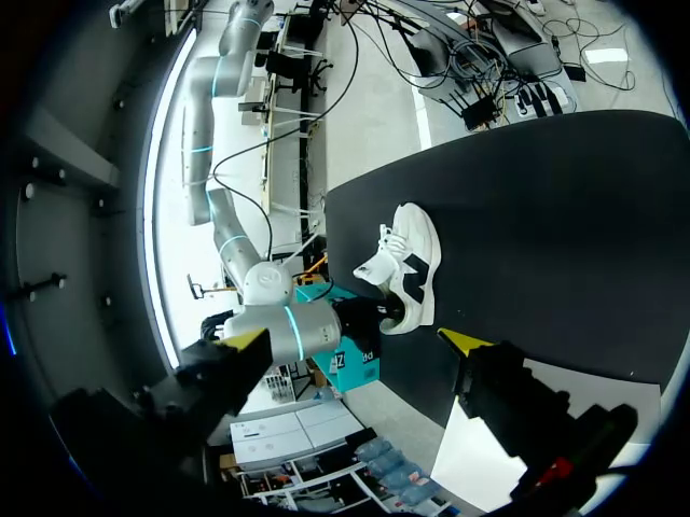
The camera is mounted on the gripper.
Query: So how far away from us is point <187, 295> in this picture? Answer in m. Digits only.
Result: 2.64
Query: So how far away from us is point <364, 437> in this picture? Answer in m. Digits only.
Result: 2.19
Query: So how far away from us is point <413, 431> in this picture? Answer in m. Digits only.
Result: 1.64
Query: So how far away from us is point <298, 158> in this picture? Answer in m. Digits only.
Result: 3.38
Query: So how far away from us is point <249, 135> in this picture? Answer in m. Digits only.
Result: 2.99
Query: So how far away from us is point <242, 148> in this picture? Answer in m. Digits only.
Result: 2.96
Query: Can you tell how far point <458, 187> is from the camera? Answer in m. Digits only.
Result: 0.40
